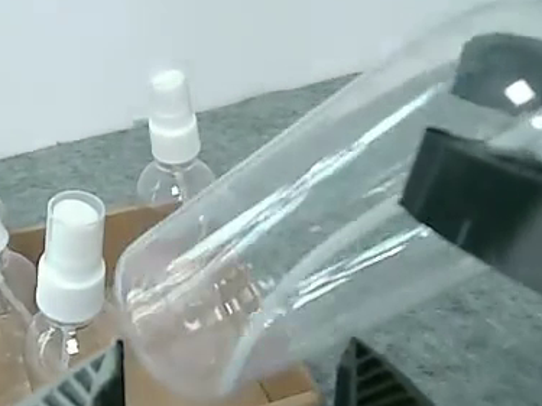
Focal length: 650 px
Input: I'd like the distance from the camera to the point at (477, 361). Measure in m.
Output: roughly 0.314 m
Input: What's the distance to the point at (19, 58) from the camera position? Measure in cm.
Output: roughly 47.1 cm
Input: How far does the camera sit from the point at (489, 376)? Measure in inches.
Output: roughly 12.2 in
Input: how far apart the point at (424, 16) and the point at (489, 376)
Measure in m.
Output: roughly 0.388 m
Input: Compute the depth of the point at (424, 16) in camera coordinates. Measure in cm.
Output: roughly 61.0 cm
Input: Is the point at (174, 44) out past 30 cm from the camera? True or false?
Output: true
